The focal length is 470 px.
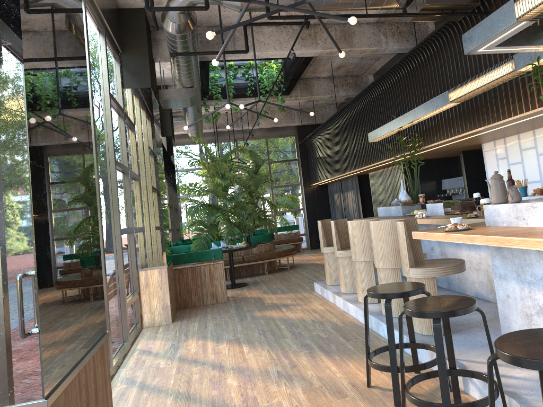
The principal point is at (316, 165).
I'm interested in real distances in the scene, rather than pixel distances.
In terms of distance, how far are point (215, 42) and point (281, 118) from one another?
6975 mm

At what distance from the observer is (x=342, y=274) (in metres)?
6.29

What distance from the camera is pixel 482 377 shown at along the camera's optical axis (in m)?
2.77

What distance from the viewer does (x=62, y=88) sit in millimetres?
2201

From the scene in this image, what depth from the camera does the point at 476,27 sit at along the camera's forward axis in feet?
10.8

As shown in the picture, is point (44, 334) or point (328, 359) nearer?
point (44, 334)

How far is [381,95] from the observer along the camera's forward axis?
8780mm

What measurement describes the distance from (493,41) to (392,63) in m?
7.50

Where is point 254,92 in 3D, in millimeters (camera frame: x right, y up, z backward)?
(-1288, 1532, -9821)

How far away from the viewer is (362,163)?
1025cm

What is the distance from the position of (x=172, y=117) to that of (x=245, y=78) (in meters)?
2.08

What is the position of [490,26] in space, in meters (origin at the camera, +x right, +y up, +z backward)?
(1.16, 0.93, -3.14)

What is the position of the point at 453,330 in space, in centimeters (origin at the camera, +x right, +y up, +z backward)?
(117, -141, -401)

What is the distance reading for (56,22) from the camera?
7.25 feet

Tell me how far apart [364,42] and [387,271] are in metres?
4.77

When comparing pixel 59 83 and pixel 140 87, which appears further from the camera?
pixel 140 87

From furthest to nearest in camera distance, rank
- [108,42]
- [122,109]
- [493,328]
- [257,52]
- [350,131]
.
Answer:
[350,131] → [257,52] → [122,109] → [108,42] → [493,328]

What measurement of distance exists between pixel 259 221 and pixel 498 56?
26.2 ft

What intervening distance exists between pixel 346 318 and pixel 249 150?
6.89 m

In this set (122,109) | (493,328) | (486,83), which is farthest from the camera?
(122,109)

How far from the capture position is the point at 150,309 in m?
6.32

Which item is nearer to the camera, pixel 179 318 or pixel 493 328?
pixel 493 328

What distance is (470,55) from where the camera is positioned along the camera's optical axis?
19.5 ft
